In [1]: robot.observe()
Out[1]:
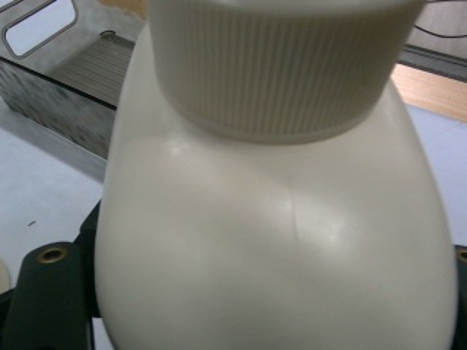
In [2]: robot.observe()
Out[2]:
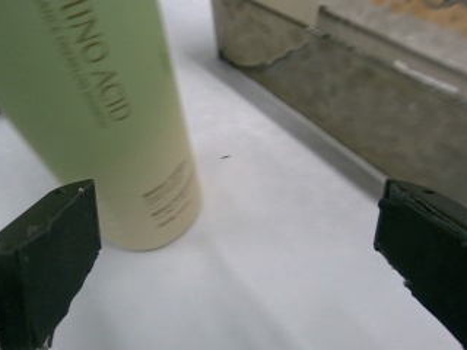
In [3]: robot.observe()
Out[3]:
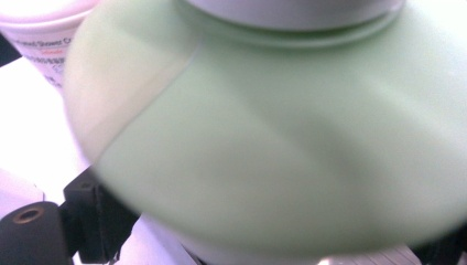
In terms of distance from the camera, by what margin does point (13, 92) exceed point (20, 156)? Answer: 50 mm
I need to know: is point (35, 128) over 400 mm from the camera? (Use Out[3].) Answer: Nope
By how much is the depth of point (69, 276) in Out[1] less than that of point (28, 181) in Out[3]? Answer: 162 mm
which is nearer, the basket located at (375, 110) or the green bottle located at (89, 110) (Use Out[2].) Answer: The green bottle
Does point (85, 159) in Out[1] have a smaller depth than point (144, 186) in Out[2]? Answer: Nope
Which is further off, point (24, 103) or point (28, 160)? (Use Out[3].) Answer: Point (24, 103)
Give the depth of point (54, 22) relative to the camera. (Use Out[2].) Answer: 86 mm
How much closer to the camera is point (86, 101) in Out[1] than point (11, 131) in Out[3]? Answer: 66 mm
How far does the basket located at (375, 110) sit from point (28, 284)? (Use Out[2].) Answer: 200 mm
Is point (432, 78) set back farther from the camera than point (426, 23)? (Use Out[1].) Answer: Nope
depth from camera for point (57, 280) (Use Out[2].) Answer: 69 mm
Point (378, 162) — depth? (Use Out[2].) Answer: 223 mm
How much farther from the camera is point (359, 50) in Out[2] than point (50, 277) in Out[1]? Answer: 122 mm
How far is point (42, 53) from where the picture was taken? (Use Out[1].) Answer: 307 mm
